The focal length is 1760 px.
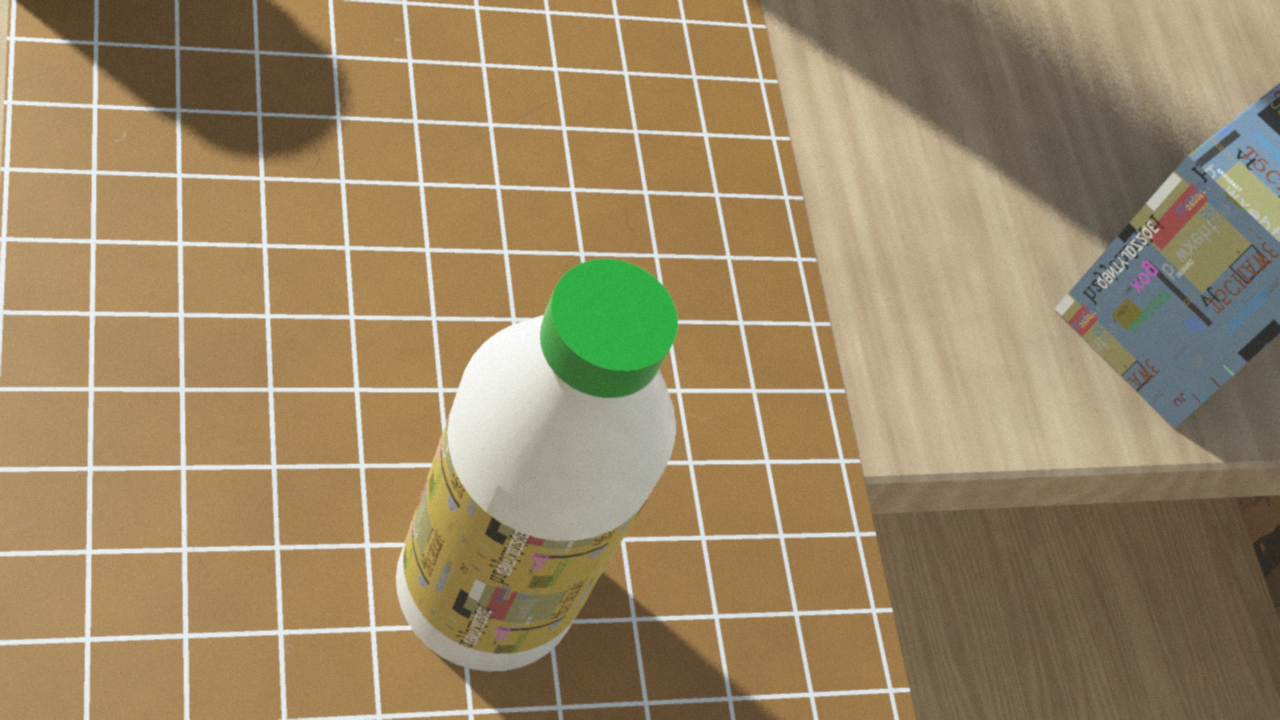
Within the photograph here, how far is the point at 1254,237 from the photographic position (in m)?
0.566

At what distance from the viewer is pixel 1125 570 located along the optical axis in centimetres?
137.1

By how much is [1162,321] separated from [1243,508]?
2.886ft

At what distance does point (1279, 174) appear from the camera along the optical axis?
1.882 ft

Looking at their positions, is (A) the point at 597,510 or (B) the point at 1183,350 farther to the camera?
(B) the point at 1183,350

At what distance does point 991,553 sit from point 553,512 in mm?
969

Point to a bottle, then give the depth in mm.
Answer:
[541, 469], 422 mm

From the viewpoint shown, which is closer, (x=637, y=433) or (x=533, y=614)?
(x=637, y=433)

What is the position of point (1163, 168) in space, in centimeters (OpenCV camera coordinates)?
(20.8, -7.6, 70.0)

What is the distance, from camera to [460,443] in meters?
0.436

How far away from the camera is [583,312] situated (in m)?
0.401

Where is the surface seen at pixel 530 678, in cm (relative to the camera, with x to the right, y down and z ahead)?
(-3.3, 9.5, 52.4)

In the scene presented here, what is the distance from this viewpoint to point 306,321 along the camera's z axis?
1.853 ft

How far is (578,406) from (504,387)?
2.2 cm

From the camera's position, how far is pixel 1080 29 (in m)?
0.728

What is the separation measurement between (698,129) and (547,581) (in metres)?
0.236

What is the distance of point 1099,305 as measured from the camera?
2.069 feet

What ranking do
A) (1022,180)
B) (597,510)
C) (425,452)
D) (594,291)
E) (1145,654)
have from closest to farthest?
(594,291)
(597,510)
(425,452)
(1022,180)
(1145,654)
